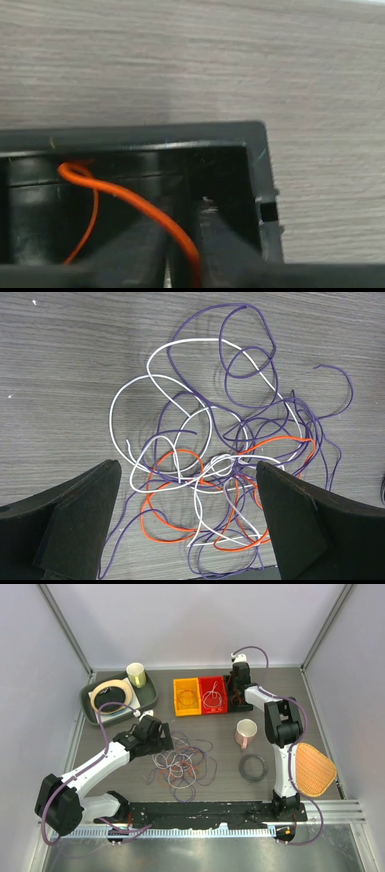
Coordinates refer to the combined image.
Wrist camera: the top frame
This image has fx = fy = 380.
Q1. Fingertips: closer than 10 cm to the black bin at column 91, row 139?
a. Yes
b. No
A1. a.

